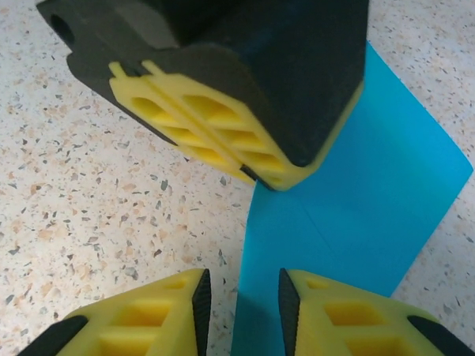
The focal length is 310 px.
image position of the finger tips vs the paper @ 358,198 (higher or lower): lower
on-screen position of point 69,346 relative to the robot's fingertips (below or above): below
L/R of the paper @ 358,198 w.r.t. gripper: right
